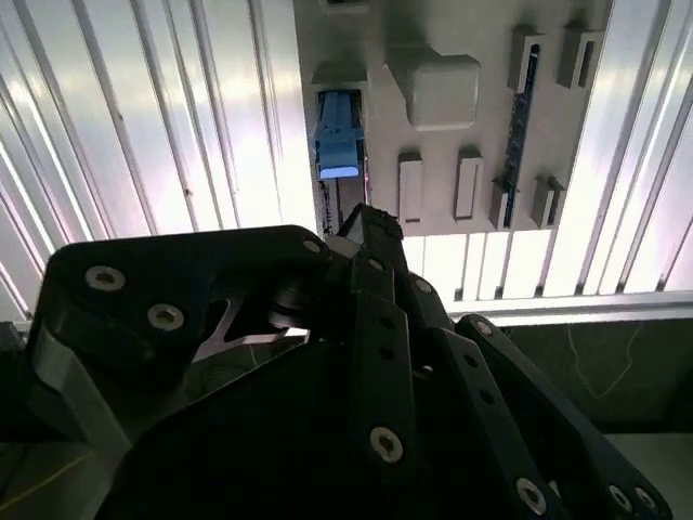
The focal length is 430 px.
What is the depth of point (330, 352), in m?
0.086
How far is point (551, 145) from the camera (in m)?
0.336
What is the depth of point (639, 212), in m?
0.376
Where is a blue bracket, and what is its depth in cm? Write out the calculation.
Pixel: (338, 138)
Edges: (314, 136), (362, 132)
Size in the image = sqrt((362 - 314)**2 + (136 - 132)**2) = 48 px
True size ~ 2.4 cm
Distance from the camera = focal length * true size / size in the image = 430 * 2.4 / 48 = 21.5 cm
